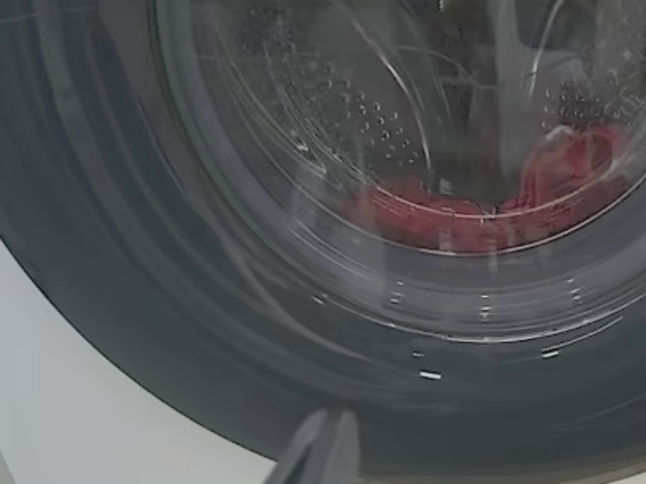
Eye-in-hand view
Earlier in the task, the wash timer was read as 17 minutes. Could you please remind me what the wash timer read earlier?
The wash timer read 17 minutes.
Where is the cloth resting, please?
Inside a washing machine drum
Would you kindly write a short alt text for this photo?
Close-up of a front-loading washer's round door
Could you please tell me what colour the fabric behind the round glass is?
Red
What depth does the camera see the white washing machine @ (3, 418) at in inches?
Looks like 19.2 inches.
